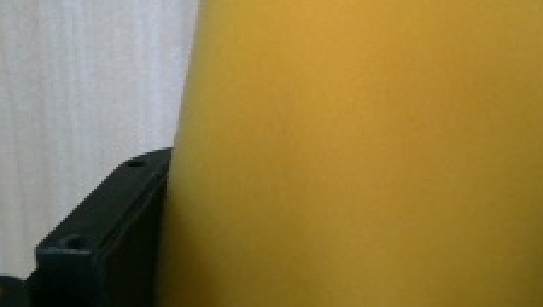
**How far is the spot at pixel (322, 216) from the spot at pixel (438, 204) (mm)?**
about 17 mm

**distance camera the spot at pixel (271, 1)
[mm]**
about 76 mm

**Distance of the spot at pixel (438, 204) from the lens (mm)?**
about 74 mm

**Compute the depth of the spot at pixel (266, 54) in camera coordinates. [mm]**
about 77 mm

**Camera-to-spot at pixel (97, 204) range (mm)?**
about 78 mm

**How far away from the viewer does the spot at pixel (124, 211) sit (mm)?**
about 75 mm

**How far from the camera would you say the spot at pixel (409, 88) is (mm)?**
about 74 mm

